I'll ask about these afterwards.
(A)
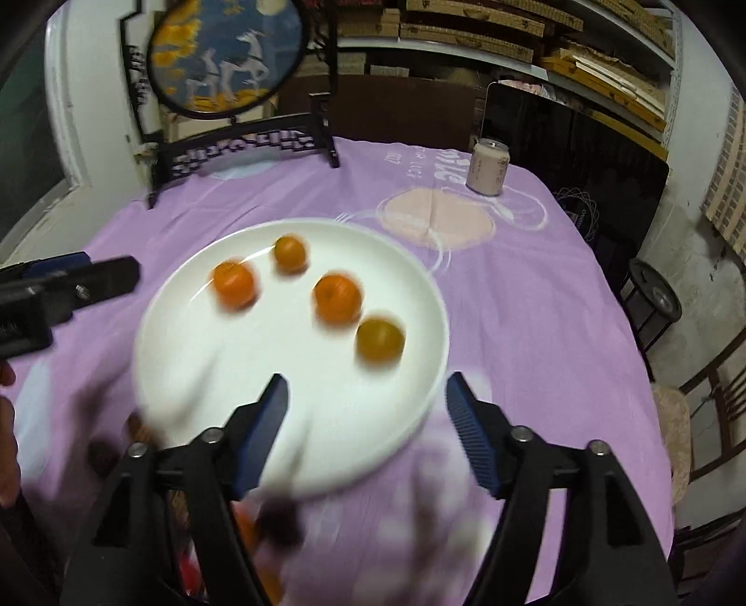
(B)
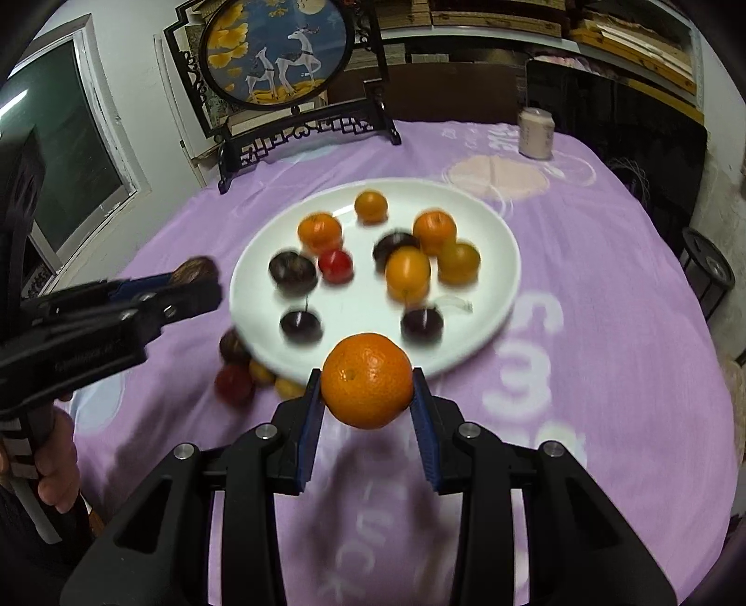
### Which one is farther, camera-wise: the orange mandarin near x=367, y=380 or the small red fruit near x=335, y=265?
the small red fruit

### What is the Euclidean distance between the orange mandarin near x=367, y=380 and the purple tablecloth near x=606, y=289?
10 inches

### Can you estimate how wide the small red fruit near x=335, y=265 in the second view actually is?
1 inch

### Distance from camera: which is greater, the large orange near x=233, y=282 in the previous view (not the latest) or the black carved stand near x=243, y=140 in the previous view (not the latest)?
the black carved stand

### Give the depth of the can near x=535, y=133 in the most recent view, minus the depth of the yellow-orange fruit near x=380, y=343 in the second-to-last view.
7 inches

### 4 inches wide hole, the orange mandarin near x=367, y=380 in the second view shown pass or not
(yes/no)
yes

